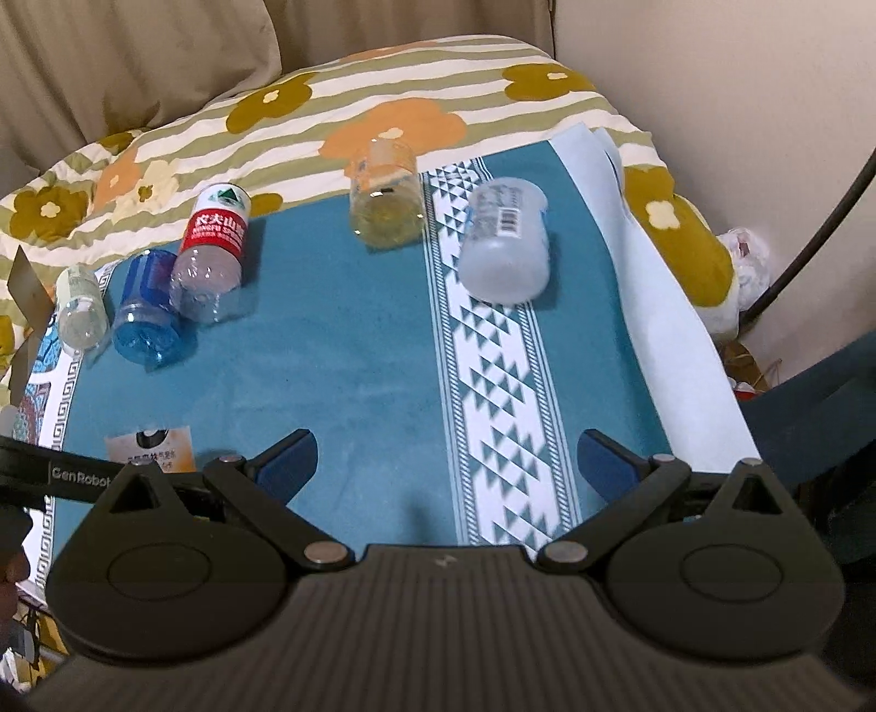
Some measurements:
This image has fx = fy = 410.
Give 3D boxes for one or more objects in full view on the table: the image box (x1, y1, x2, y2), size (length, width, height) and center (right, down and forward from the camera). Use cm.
white plastic bottle: [458, 177, 550, 305], [7.2, 5.7, 5.8], [4.6, -7.5, 27.0] cm

